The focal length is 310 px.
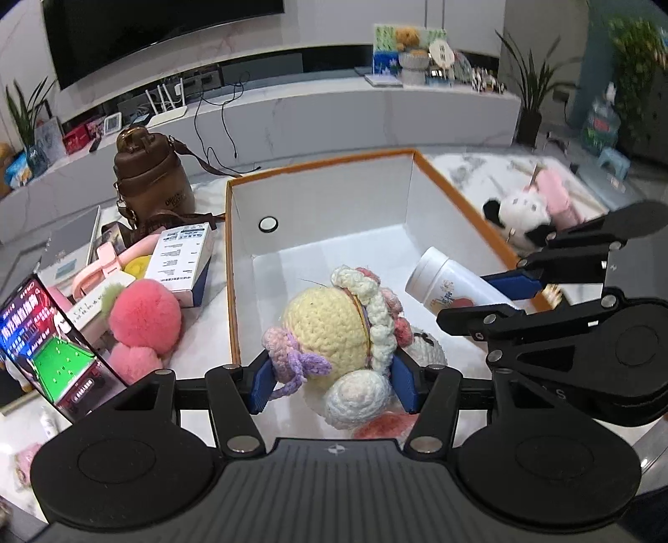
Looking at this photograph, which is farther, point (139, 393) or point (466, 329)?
point (466, 329)

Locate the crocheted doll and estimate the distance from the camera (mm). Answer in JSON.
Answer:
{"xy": [334, 330], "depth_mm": 134}

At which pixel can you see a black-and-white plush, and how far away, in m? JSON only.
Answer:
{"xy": [518, 214], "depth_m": 0.343}

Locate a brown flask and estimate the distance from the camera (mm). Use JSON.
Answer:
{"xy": [153, 177], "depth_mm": 366}

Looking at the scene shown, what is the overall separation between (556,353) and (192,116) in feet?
4.783

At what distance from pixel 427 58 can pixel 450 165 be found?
1.083m

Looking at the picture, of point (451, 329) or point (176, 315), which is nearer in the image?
point (451, 329)

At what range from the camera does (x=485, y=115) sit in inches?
52.12

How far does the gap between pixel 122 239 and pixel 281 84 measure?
1.280 metres

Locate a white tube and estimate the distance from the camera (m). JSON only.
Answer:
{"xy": [447, 285], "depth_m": 0.172}

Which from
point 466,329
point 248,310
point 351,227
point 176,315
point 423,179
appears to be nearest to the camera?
point 466,329

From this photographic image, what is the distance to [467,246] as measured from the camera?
0.277m

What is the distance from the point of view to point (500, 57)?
127.1 centimetres

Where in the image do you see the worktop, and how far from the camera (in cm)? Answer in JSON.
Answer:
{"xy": [472, 175], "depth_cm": 50.6}

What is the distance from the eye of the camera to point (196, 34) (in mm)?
1017

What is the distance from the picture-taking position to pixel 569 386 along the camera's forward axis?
0.076 metres

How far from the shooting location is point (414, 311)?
1.052 ft

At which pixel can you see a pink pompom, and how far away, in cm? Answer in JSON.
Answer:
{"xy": [144, 320], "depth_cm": 26.7}

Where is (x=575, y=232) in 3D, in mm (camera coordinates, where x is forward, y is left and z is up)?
(138, -138, 27)

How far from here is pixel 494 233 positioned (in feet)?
0.763

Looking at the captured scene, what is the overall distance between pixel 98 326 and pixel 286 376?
0.921ft

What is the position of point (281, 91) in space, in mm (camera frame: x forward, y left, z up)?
(1227, 245, 858)

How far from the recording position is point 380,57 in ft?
4.147
